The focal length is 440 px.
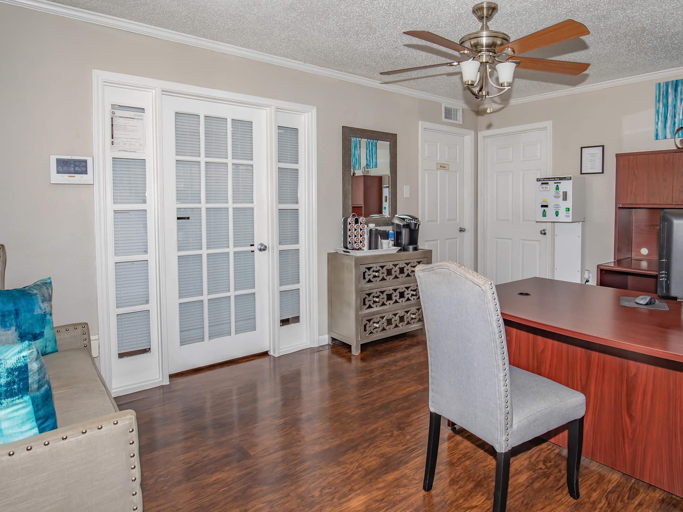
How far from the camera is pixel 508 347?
7.85 ft

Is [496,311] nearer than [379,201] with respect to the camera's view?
Yes

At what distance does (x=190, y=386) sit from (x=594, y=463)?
252 centimetres

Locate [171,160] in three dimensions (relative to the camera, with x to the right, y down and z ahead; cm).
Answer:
(-122, -69, 324)

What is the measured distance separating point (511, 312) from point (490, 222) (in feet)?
11.7

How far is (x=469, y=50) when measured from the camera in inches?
88.6

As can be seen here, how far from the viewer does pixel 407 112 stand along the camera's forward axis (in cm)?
452

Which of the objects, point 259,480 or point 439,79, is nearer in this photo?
point 259,480

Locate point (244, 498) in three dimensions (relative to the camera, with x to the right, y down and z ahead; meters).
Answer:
(-0.42, 1.05, 1.95)

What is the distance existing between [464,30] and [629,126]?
2.19 metres

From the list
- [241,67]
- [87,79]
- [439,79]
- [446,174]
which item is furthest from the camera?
[446,174]

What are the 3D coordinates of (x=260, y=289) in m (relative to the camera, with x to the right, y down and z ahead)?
(-0.67, 0.28, 3.77)

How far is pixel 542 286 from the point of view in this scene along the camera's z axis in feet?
8.45

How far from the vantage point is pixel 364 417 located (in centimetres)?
266

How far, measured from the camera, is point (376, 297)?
390 centimetres

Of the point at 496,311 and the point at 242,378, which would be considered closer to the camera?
the point at 496,311

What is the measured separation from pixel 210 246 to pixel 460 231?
2.98 m

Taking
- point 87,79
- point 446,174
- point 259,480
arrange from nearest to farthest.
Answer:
1. point 259,480
2. point 87,79
3. point 446,174

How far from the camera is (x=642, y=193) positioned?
3715 mm

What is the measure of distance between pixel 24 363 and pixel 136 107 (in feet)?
7.41

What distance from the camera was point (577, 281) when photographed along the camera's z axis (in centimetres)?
439

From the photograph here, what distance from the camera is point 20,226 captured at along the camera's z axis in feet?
8.88

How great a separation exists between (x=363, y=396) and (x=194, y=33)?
277 centimetres
